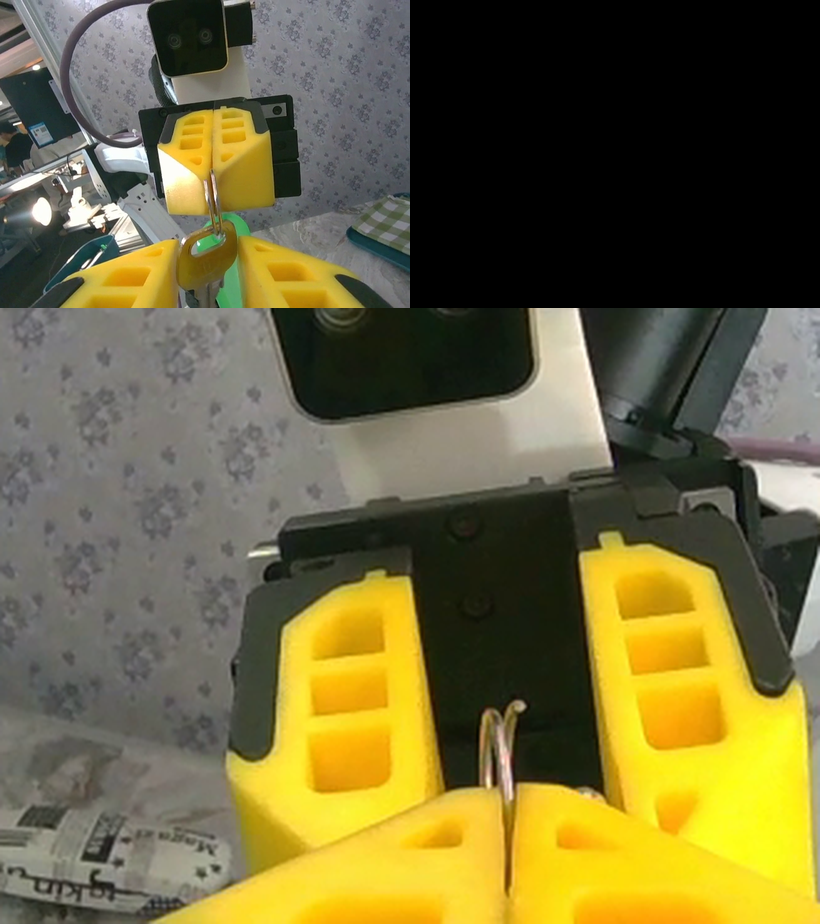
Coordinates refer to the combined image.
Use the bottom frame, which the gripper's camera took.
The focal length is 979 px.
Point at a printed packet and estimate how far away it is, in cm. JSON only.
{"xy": [95, 857], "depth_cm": 57.8}
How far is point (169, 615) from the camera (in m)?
0.793
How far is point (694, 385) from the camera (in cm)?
26.2
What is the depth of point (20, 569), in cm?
78.8
